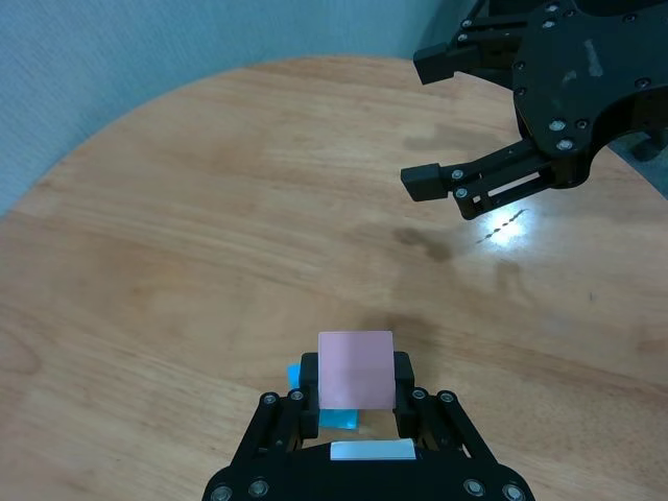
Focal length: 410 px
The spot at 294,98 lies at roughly 37.0 cm from the camera.
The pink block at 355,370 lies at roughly 16.2 cm from the camera.
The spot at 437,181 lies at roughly 18.6 cm from the camera.
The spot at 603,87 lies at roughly 16.1 cm from the camera.
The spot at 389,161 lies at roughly 33.4 cm from the camera.
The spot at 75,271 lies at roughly 32.5 cm from the camera.
